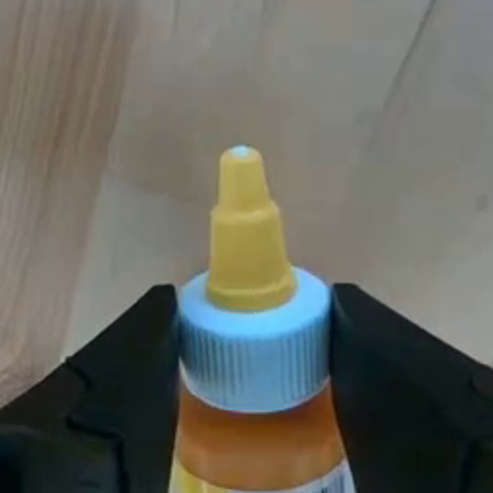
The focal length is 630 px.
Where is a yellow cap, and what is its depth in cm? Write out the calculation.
Pixel: (251, 280)
Edge pixels: (251, 149), (251, 311)
Span in pixels = 311 - 149 = 162 px
Real span ≈ 2.6 cm
Depth = focal length · real span / span in pixels = 630 · 2.6 / 162 = 10.1 cm
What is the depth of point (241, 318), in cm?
9.9
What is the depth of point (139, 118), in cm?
10.7
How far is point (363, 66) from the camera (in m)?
0.101
